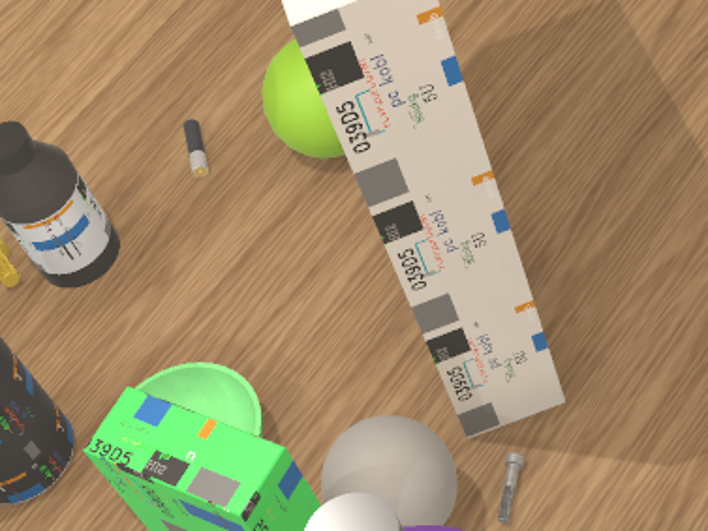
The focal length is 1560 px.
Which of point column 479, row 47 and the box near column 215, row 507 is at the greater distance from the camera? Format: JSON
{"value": "point column 479, row 47"}
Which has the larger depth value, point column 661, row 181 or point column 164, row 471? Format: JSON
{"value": "point column 661, row 181"}
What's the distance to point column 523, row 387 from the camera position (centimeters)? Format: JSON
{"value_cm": 81.3}
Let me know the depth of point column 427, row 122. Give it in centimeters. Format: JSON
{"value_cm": 65.3}
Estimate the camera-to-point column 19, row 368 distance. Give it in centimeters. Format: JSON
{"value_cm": 85.3}
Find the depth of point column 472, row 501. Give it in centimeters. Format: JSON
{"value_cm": 81.3}
